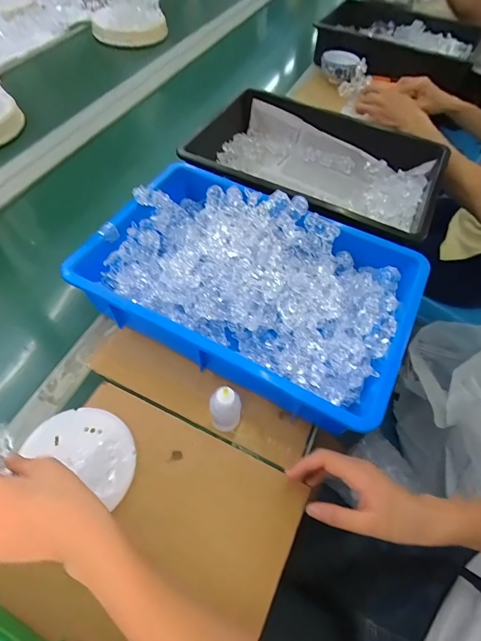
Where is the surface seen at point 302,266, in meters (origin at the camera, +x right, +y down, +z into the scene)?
(0.088, -0.075, 0.505)

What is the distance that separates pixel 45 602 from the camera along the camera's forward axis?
0.335 metres

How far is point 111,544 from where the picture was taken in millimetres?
268

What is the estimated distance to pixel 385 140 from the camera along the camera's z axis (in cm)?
66.2

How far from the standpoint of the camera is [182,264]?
1.561ft

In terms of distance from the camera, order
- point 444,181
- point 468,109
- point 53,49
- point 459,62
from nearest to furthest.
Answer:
1. point 444,181
2. point 468,109
3. point 459,62
4. point 53,49

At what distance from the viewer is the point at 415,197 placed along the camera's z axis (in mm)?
614

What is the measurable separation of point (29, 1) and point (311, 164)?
106.6cm

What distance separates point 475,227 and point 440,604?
0.712 meters

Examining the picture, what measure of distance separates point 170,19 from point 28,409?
2.386 m

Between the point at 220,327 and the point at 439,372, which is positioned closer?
the point at 220,327

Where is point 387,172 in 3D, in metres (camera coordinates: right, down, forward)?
(0.281, -0.283, 0.682)

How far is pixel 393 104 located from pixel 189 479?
0.760 meters

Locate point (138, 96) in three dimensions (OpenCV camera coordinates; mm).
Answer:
(-357, -784, 1255)

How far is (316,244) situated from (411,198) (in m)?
0.235

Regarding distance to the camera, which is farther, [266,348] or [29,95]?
[29,95]

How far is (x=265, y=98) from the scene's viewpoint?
71.5cm

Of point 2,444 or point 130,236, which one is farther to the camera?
point 130,236

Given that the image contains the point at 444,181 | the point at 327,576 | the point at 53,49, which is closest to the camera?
the point at 327,576

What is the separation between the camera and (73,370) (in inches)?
18.68

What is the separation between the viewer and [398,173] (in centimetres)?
65.3

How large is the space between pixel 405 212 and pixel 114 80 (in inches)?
42.26

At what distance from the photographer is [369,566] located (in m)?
0.451
